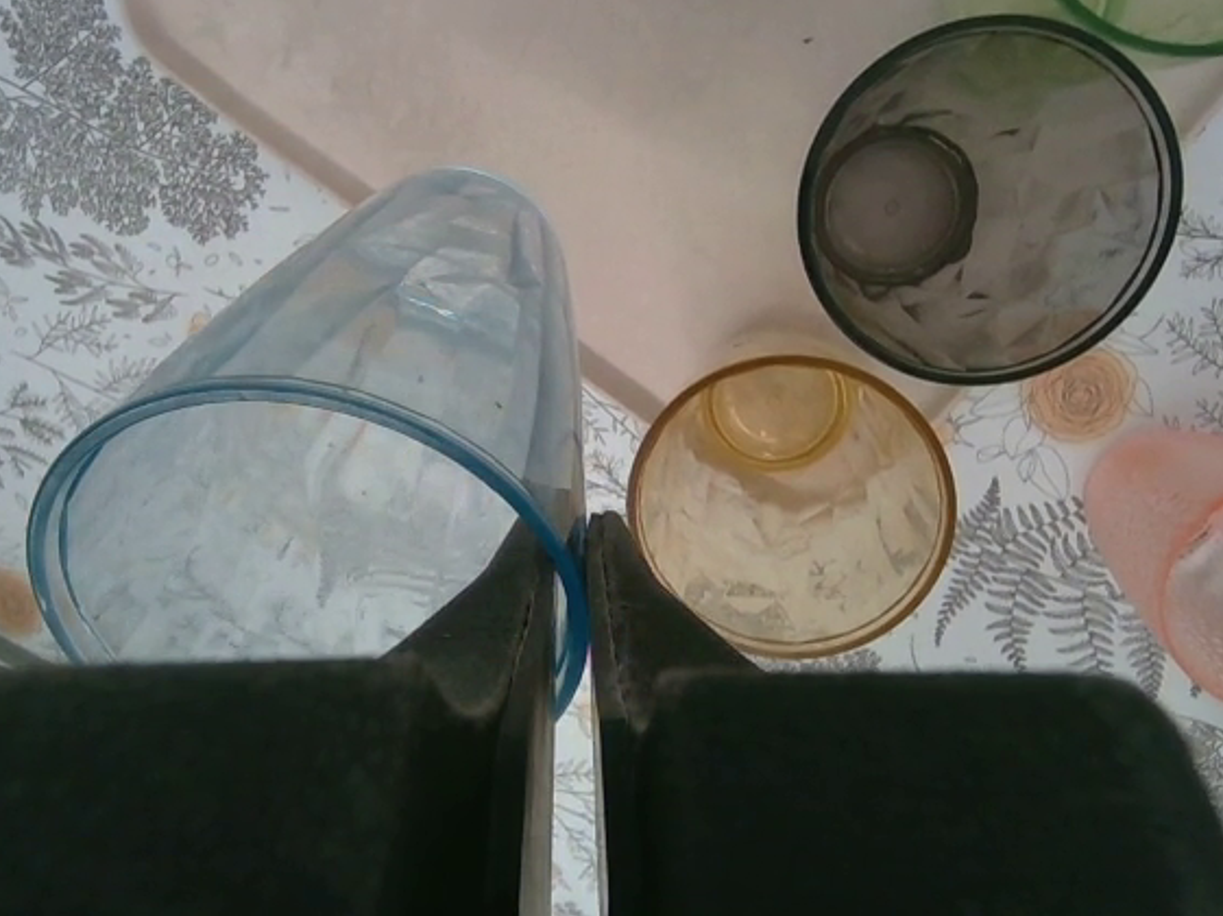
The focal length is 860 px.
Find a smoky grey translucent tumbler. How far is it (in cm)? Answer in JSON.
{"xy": [990, 184], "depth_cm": 20.8}
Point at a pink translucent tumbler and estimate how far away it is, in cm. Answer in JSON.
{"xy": [1180, 504], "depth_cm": 25.6}
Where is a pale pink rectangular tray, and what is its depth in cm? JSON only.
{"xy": [637, 57], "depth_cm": 33.3}
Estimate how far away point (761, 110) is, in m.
0.330
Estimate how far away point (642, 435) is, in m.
0.371
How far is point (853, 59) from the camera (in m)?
0.319
